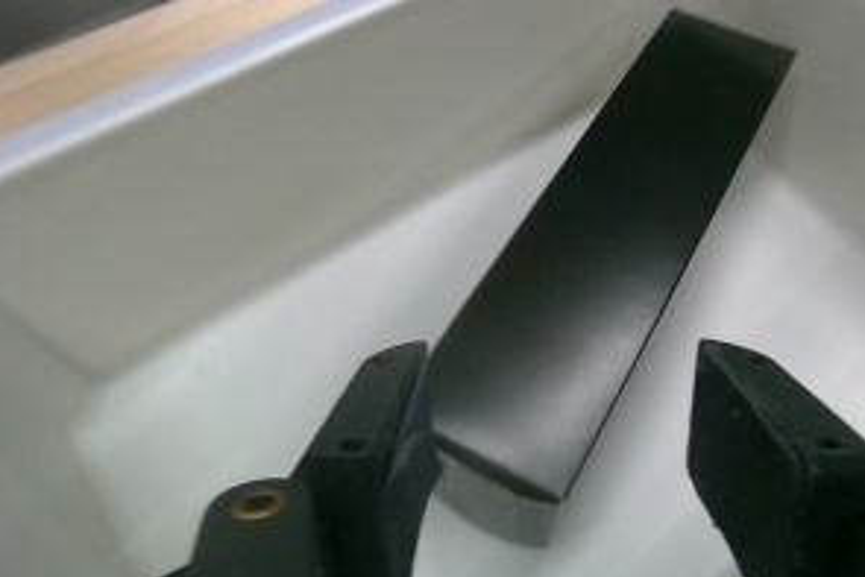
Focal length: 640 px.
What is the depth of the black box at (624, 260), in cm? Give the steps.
Actual size ≈ 4.7 cm
Opposite edges: (531, 211), (676, 287)
Apparent size = √((676 - 531)² + (287 - 211)²) = 164 px
Depth = focal length × actual size / apparent size = 640 × 4.7 / 164 = 18.3 cm
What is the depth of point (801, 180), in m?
0.255
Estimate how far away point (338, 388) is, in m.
0.221
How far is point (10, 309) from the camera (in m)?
0.174
